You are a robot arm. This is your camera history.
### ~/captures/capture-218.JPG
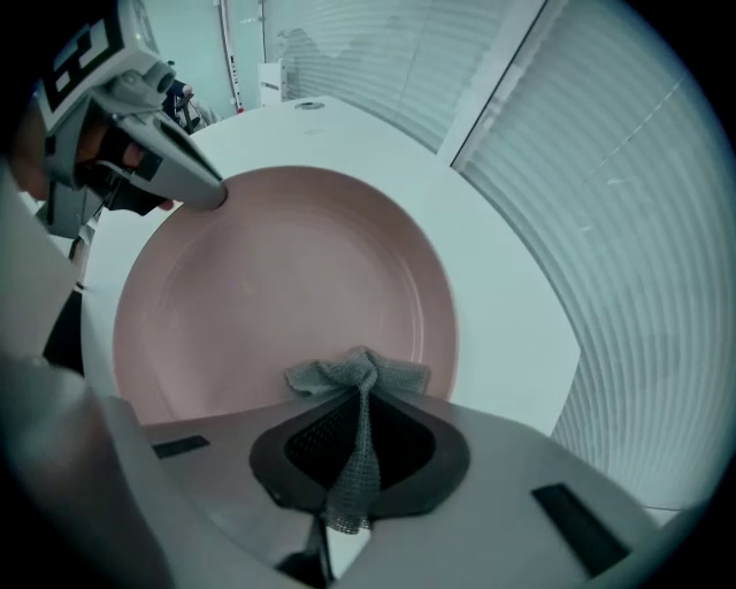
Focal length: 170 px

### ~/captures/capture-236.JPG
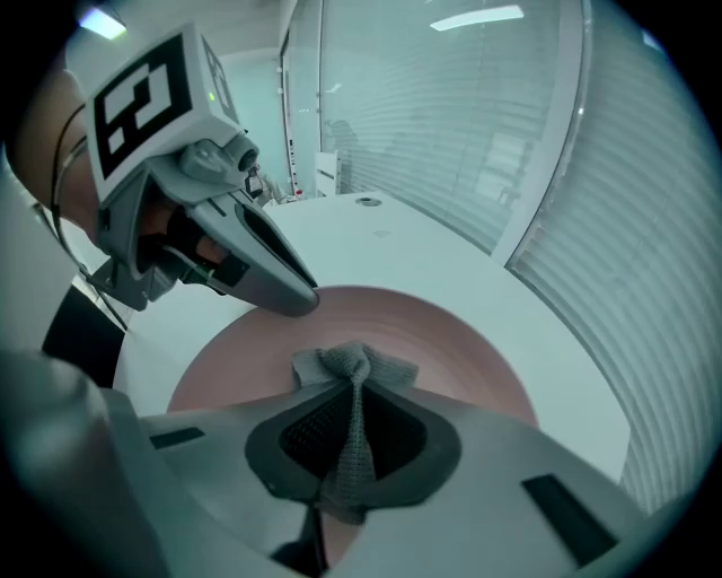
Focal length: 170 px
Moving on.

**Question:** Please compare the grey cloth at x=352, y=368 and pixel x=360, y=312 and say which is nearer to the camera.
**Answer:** Closer: the grey cloth at x=352, y=368

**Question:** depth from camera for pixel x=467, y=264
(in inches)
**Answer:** Pixel x=467, y=264 sits about 9.1in away.

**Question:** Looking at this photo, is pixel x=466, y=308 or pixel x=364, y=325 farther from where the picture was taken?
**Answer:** Pixel x=466, y=308, it's more distant.

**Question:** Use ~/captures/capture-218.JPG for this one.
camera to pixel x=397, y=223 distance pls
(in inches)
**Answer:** Roughly 5.3in from the viewpoint.

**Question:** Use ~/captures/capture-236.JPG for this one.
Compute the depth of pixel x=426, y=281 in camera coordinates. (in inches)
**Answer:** 8.1in or so.

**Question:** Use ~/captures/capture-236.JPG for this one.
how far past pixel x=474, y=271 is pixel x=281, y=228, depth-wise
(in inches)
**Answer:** Roughly 3.0in farther from the camera.

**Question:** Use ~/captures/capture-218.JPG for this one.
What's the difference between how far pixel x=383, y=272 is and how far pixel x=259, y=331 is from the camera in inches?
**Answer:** 1.0in, approximately.

